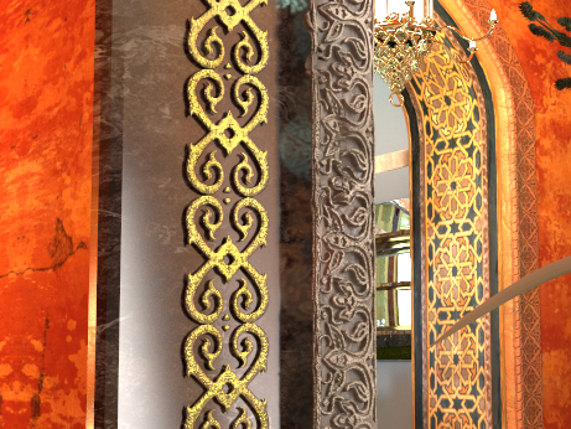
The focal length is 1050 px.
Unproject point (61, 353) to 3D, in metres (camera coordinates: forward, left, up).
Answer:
(2.94, 0.56, -0.36)

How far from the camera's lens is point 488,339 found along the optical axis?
786 centimetres

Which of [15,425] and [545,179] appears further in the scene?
[545,179]

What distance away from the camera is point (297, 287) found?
3.05 m

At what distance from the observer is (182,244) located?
9.46ft

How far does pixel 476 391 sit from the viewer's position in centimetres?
795

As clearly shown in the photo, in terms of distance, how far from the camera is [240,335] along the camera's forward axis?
2.94 m

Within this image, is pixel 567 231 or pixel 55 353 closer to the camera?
pixel 55 353

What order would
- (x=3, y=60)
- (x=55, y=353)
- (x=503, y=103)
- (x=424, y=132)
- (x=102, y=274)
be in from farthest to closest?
(x=424, y=132) > (x=503, y=103) > (x=3, y=60) > (x=55, y=353) > (x=102, y=274)

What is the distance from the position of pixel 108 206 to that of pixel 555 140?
235 inches

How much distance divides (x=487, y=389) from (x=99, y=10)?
224 inches

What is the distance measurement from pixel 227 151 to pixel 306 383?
0.69 meters

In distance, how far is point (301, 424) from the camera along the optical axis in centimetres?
301

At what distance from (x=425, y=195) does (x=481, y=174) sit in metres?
0.70

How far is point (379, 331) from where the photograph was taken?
9372mm

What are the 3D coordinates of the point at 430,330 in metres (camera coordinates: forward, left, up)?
(8.46, -1.19, -0.94)

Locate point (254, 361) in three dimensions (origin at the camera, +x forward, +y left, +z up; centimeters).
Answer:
(296, 7, -40)

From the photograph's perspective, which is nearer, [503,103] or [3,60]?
[3,60]

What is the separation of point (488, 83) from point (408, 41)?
1.76m

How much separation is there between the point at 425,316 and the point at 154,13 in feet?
19.6

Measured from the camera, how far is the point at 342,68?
10.1ft

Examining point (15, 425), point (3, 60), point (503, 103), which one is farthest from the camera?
point (503, 103)

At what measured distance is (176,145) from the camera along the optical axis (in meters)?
2.90
